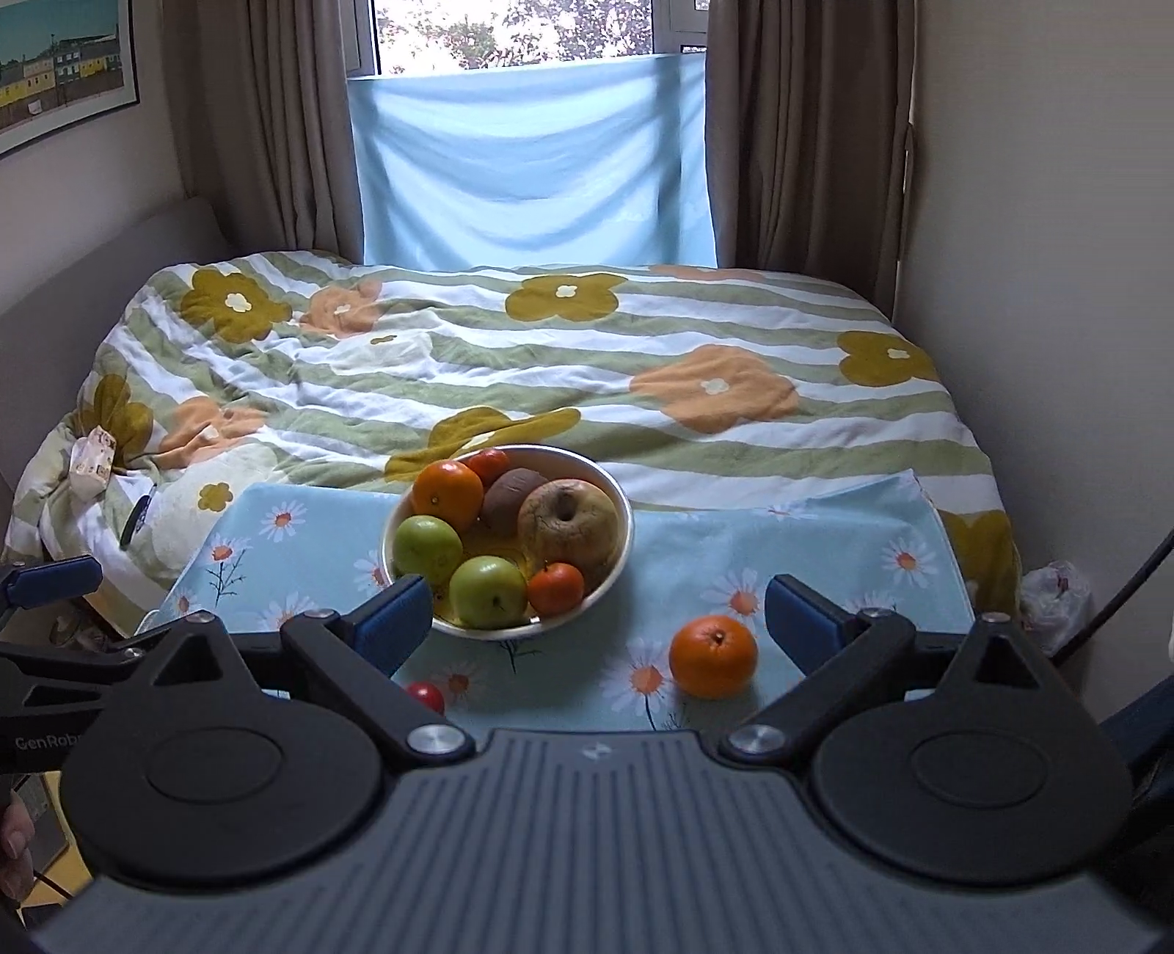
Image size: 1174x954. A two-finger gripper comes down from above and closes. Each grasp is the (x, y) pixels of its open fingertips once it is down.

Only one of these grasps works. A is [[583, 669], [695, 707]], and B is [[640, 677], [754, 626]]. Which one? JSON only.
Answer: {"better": "B", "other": "misses"}

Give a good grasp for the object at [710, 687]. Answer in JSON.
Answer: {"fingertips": [[654, 652], [767, 677]]}

